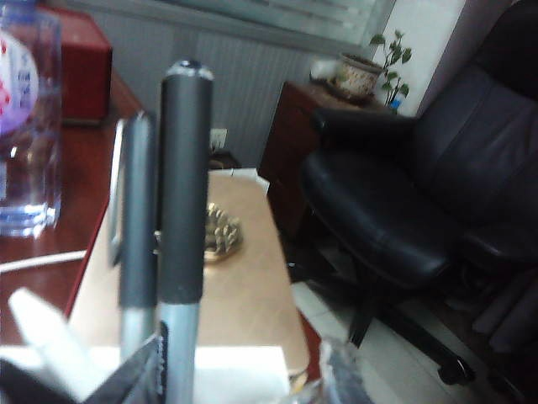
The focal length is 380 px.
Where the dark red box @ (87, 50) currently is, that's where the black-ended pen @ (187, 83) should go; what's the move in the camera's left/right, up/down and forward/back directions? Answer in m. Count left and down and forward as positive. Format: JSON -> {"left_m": 0.180, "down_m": -0.135, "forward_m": 0.320}
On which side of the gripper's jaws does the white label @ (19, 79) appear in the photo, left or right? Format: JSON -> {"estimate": "left"}
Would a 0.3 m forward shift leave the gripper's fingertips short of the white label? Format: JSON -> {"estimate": false}
